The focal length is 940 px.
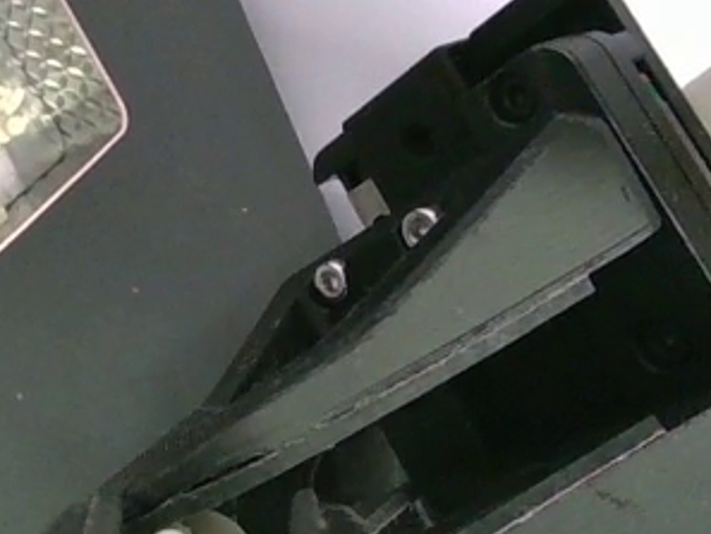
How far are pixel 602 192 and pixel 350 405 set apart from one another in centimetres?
4.6

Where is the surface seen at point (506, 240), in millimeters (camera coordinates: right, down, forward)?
(18, -3, 120)

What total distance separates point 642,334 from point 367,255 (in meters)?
0.042

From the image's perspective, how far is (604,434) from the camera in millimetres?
127

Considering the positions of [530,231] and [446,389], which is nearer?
[530,231]

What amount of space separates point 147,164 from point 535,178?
0.456 m

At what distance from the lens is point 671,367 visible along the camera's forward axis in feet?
0.457

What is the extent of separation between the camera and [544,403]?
0.154 m

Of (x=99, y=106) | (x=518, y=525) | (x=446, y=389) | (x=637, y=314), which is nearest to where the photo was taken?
(x=518, y=525)

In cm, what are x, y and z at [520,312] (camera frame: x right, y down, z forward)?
(2.0, 0.5, 11.8)

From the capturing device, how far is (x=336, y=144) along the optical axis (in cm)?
18.1

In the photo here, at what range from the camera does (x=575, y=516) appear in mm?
115

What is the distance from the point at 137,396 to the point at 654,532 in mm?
409

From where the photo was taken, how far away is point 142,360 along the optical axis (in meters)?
0.507

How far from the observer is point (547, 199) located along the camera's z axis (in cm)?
12.4

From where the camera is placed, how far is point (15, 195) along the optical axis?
0.440m

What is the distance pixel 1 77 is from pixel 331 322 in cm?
36.0

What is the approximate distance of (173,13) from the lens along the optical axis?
24.29 inches

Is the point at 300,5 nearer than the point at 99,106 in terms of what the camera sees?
No

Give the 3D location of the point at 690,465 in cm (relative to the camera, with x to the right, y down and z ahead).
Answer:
(4.0, 2.4, 12.2)

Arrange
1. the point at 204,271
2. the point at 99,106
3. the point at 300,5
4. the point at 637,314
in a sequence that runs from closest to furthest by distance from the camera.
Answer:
the point at 637,314 → the point at 99,106 → the point at 204,271 → the point at 300,5

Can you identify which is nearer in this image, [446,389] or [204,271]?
[446,389]

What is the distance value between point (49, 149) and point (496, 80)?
371 millimetres
